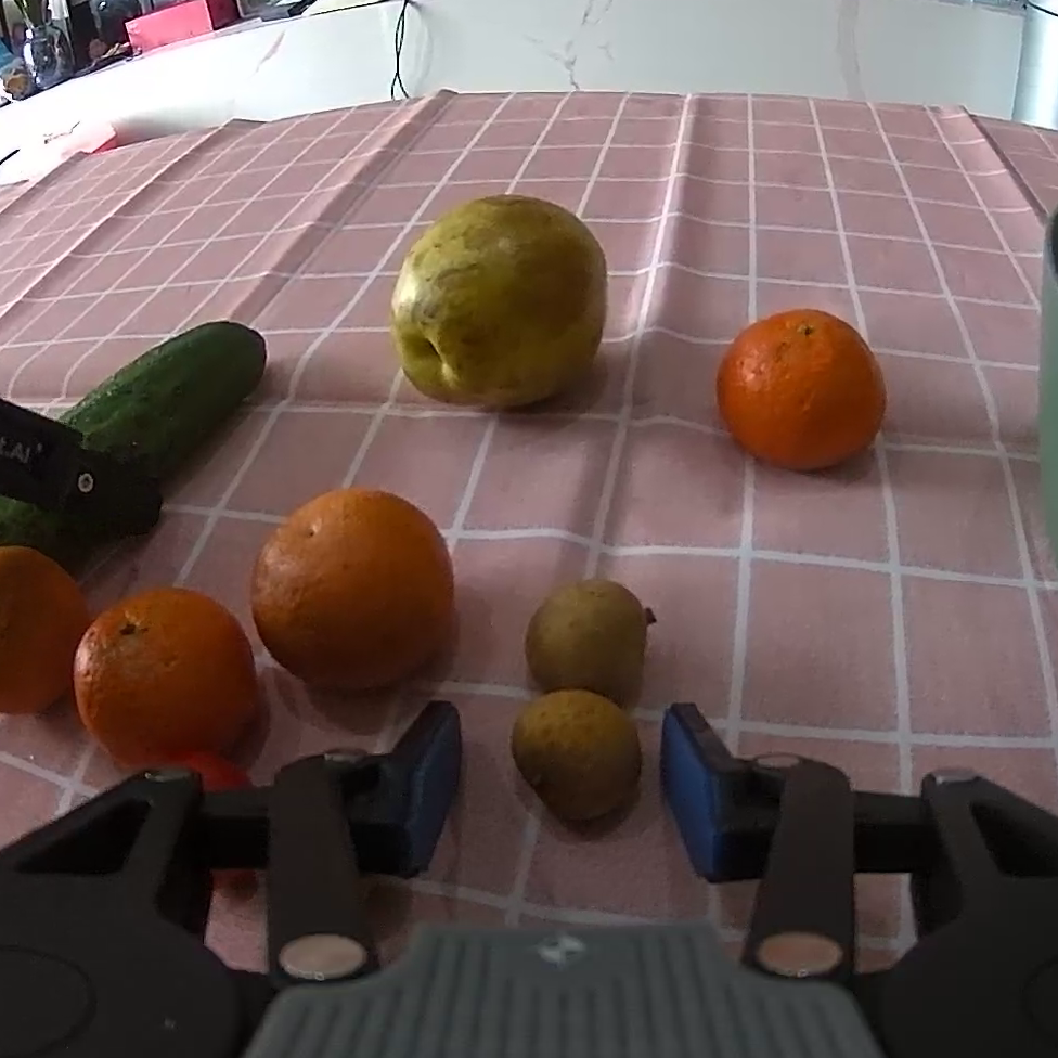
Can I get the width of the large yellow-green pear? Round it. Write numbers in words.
Six centimetres
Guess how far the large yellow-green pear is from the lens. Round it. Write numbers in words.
Twenty-one centimetres
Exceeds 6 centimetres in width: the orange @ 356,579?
No
